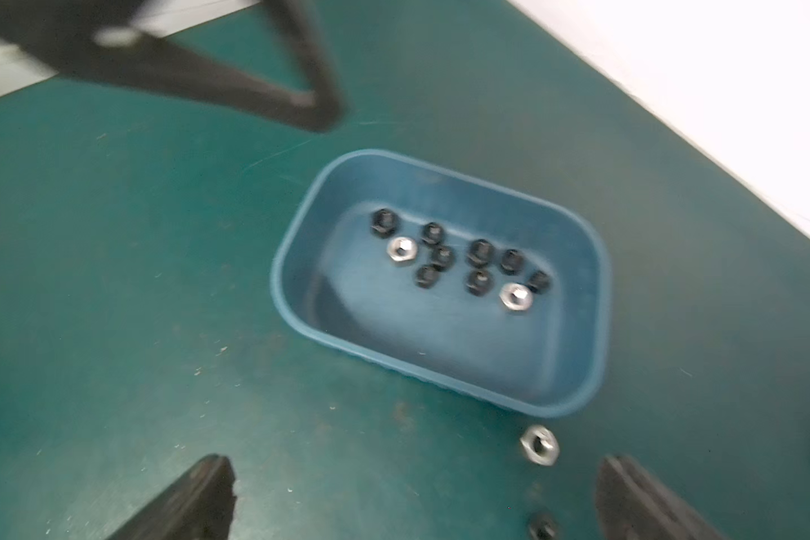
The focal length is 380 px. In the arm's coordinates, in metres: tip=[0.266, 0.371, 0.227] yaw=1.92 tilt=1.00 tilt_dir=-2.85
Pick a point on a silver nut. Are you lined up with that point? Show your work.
Silver nut: at (538, 438)
Going straight down, the gripper lands at: (380, 497)
Offset right in the picture ≈ 0.125 m
Offset up in the picture ≈ 0.041 m
Picture right, in the arm's axes = (cos(yaw), sin(yaw)) = (cos(1.92), sin(1.92)) = (-0.342, 0.940)
Picture up, in the arm's axes = (-sin(yaw), cos(yaw)) = (-0.940, -0.342)
Move = offset right × picture right + offset up × picture up = 0.125 × (-0.342, 0.940) + 0.041 × (-0.940, -0.342) = (-0.081, 0.103) m
Goal = tip + move = (0.266, 0.371) + (-0.081, 0.103) = (0.185, 0.474) m
Distance to move = √((-0.081)² + 0.103²) = 0.131 m
Lined up (within 0.02 m)? 0.131 ≥ 0.02, so no
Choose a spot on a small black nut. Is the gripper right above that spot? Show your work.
Small black nut: at (511, 263)
Going straight down, the gripper lands at: (380, 497)
Offset right in the picture ≈ 0.120 m
Offset up in the picture ≈ 0.185 m
Picture right, in the arm's axes = (cos(yaw), sin(yaw)) = (cos(1.92), sin(1.92)) = (-0.342, 0.940)
Picture up, in the arm's axes = (-sin(yaw), cos(yaw)) = (-0.940, -0.342)
Move = offset right × picture right + offset up × picture up = 0.120 × (-0.342, 0.940) + 0.185 × (-0.940, -0.342) = (-0.215, 0.050) m
Goal = tip + move = (0.266, 0.371) + (-0.215, 0.050) = (0.051, 0.421) m
Distance to move = √((-0.215)² + 0.050²) = 0.221 m
Lined up (within 0.02 m)? 0.221 ≥ 0.02, so no
